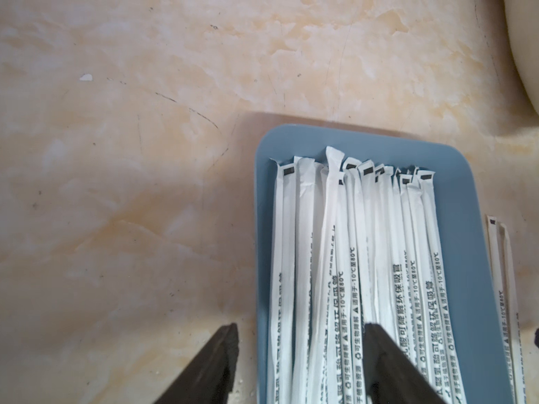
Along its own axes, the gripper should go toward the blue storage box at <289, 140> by 0.005 m left and 0.052 m up.
